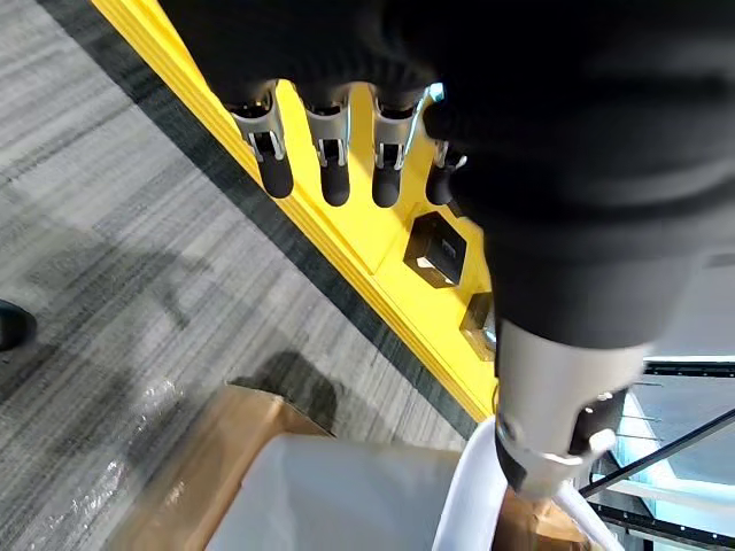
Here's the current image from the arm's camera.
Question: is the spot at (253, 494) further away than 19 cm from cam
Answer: yes

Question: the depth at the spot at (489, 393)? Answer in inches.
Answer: 24.9

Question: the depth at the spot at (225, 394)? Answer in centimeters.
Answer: 52.9

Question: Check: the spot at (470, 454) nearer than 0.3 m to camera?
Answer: yes

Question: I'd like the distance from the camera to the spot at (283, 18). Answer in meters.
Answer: 0.062

